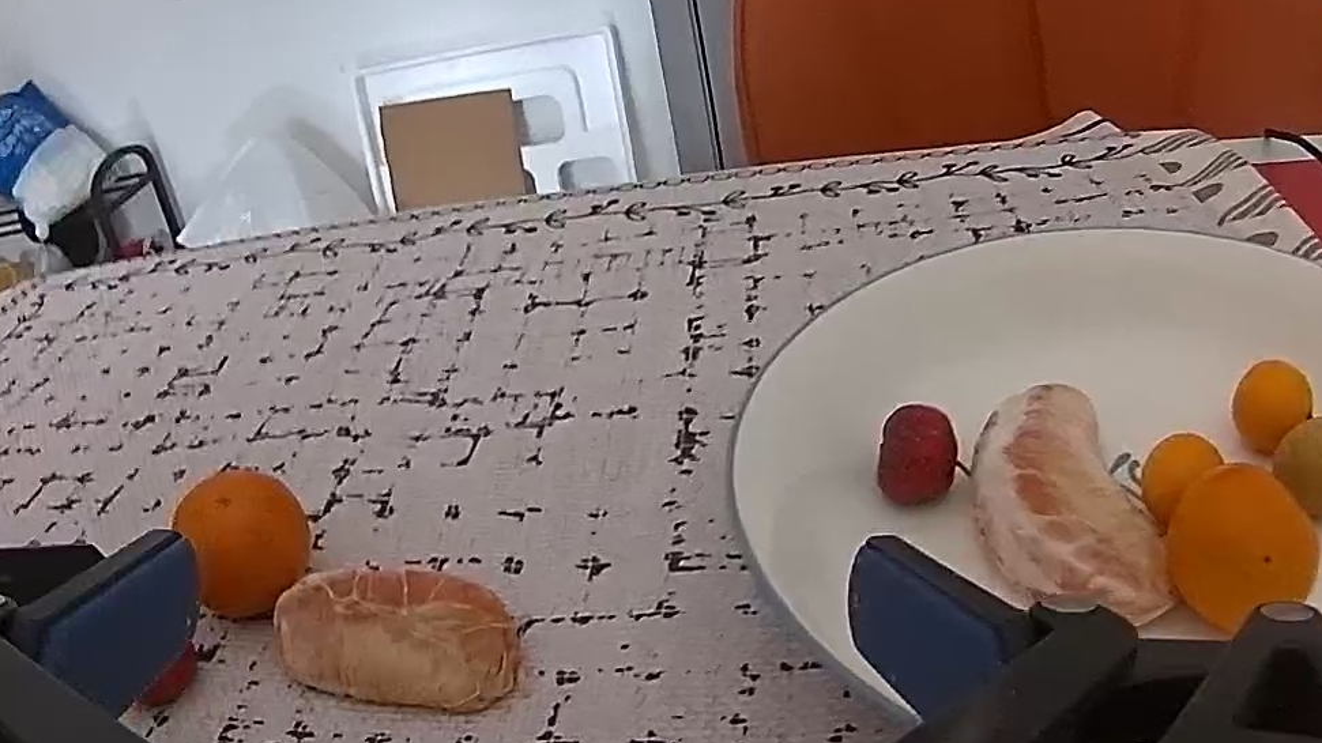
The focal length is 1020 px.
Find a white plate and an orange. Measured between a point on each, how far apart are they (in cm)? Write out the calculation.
White plate: pixel (1137, 316), depth ≈ 26.5 cm
Orange: pixel (244, 525), depth ≈ 26.6 cm
Difference in the image plane ≈ 26.7 cm
Depth difference = 26.6 - 26.5 = 0.1 cm
Straight-line distance = sqrt(difference in the image plane^2 + depth difference^2) = sqrt(26.7^2 + 0.1^2) = 26.7 cm
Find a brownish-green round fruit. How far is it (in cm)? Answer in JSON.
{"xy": [1318, 457], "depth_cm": 19.1}
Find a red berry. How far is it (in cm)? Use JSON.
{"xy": [916, 457], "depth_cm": 24.0}
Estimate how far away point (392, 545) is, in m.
0.289
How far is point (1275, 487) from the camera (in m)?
0.172
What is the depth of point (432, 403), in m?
0.353
